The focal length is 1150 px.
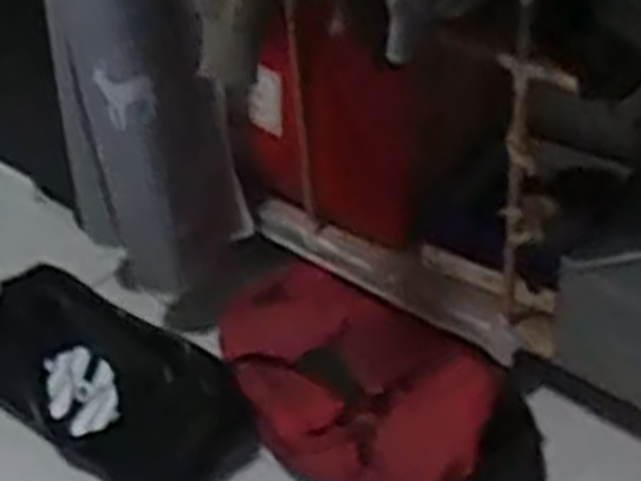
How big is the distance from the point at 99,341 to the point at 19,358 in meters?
0.14

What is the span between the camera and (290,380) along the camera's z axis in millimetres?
1837

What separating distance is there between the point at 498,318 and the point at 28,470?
32.85 inches

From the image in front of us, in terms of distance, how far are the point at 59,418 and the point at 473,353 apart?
704 millimetres

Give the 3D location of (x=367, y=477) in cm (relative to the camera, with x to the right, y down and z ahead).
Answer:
(7.2, 36.2, 174.8)

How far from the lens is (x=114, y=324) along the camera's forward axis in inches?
72.69

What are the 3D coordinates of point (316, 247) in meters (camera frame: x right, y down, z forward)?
(-0.008, 0.014, 2.160)

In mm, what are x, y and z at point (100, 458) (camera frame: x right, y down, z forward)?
(-356, 354, 1821)

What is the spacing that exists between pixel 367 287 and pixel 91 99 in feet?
2.26

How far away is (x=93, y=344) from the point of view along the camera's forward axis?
71.62 inches

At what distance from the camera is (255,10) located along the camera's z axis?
4.636 ft

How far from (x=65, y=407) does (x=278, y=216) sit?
21.07 inches

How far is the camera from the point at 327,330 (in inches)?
78.65

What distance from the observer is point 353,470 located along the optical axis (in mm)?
1763

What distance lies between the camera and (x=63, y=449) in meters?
1.86

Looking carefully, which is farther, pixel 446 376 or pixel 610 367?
pixel 446 376

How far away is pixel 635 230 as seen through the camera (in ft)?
5.74

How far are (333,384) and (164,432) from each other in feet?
0.94

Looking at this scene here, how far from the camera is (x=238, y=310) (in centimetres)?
198.7
